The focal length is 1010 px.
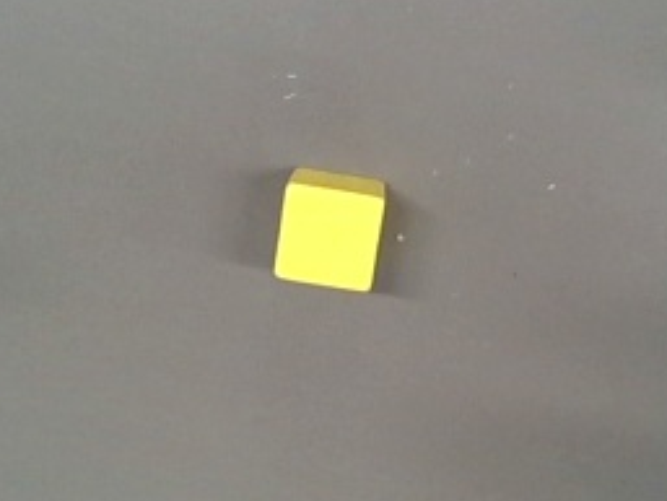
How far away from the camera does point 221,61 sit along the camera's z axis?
533 mm

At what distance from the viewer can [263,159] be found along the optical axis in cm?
54.4

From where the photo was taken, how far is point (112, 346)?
0.578m

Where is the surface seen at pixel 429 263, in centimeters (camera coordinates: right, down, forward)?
(5.3, 0.7, 55.1)

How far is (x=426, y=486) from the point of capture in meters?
0.583

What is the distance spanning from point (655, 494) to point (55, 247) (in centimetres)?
36.6

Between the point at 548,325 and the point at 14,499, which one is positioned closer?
the point at 548,325

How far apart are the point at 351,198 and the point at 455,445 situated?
0.169 m

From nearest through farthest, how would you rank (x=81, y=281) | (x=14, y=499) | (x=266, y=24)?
(x=266, y=24)
(x=81, y=281)
(x=14, y=499)

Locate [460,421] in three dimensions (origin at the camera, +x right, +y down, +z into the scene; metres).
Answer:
(0.072, 0.096, 0.571)

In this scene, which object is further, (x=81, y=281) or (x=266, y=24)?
(x=81, y=281)

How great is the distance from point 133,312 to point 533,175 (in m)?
0.234

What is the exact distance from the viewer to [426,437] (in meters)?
0.575

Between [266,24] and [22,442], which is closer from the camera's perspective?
[266,24]

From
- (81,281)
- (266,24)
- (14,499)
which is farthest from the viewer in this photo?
(14,499)

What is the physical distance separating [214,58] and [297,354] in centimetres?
17.0

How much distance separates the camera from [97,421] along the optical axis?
59.0 centimetres

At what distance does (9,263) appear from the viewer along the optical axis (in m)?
0.571

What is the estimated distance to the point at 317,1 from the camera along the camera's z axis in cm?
52.1

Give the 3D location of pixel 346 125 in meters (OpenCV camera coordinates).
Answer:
(0.007, -0.067, 0.536)

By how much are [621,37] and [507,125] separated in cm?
7.5

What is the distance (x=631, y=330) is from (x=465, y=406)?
0.101 m

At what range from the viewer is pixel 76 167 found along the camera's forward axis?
1.819ft
